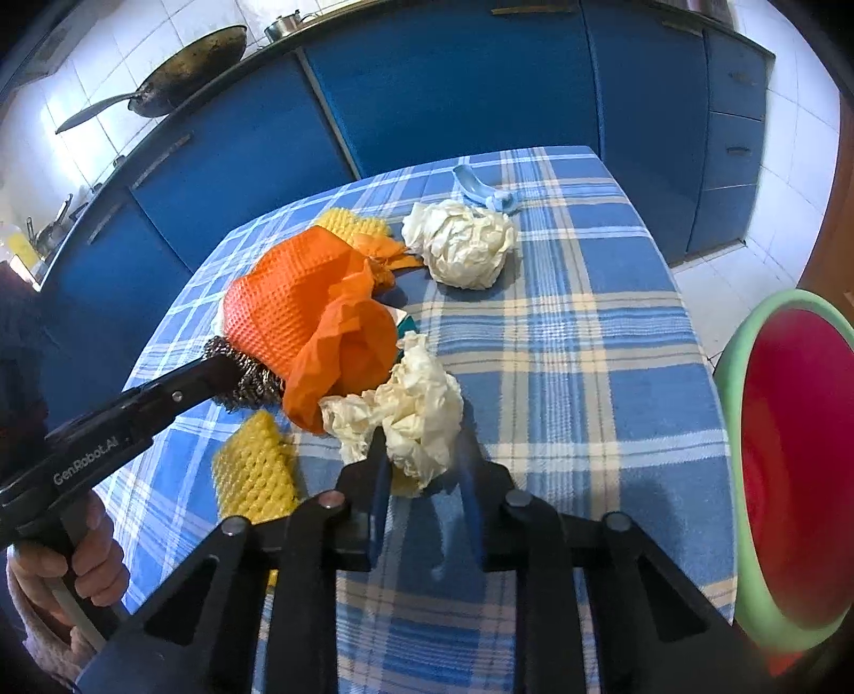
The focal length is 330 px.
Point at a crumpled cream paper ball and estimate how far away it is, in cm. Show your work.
Location: (411, 406)
Edges: (377, 388), (443, 473)
Apparent size = √((443 − 377)² + (473 − 388)²) = 108 px
Physical size ≈ 3.8 cm
Depth = focal length × physical size ÷ apparent size = 330 × 3.8 ÷ 108 = 11.6 cm
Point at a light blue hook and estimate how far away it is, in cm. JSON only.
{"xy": [483, 190], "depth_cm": 25.1}
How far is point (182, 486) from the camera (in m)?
0.168
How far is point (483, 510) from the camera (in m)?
0.075
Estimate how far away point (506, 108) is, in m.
0.417
